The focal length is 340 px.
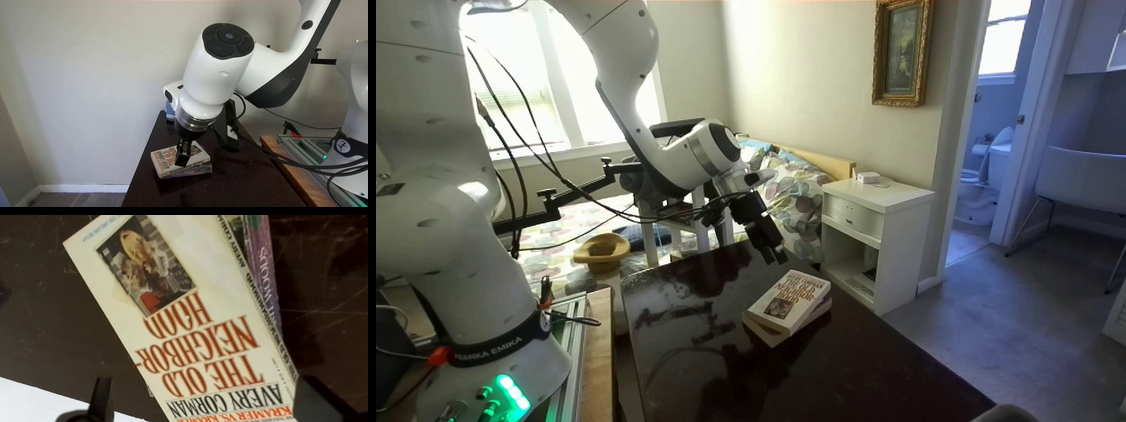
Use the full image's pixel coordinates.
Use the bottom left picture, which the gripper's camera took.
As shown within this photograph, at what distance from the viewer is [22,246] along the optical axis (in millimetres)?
323

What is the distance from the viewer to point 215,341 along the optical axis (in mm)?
215

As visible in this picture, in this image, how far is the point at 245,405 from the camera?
0.23 metres

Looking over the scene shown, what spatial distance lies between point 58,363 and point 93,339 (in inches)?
3.06

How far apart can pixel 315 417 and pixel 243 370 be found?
7.3 centimetres

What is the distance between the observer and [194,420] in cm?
25.3

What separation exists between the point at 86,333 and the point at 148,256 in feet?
0.53

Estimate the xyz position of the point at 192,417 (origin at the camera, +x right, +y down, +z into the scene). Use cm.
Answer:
(0.7, 7.5, 25.3)

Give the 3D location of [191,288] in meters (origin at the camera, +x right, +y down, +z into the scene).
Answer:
(0.004, -0.018, 0.207)

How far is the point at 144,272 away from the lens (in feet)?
0.71

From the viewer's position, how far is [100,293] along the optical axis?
9.36 inches

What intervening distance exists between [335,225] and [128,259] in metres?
0.12

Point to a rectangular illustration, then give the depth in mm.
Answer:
[147,265], 213 mm

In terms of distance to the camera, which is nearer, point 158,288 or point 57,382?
point 158,288

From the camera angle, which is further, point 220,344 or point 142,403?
point 142,403

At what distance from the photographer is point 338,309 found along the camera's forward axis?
23.0cm

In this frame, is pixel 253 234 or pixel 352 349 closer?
pixel 253 234

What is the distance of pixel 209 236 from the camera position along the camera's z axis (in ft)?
0.63

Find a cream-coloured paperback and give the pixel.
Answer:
[186,328]
